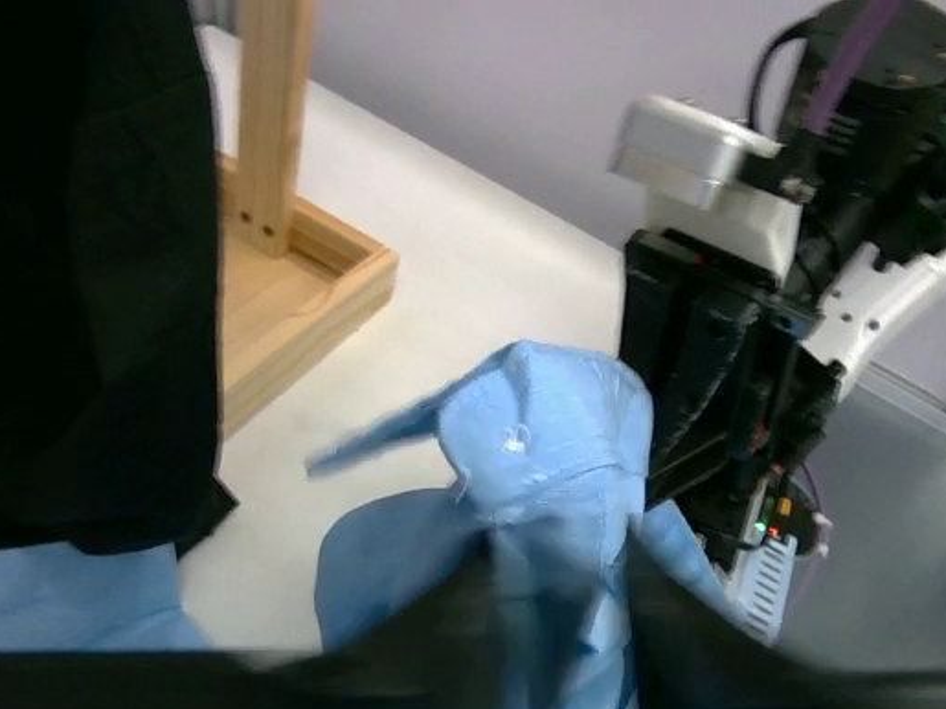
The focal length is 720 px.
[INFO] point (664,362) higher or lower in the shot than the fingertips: Higher.
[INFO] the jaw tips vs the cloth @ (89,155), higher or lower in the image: Lower.
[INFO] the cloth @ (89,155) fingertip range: 156mm.
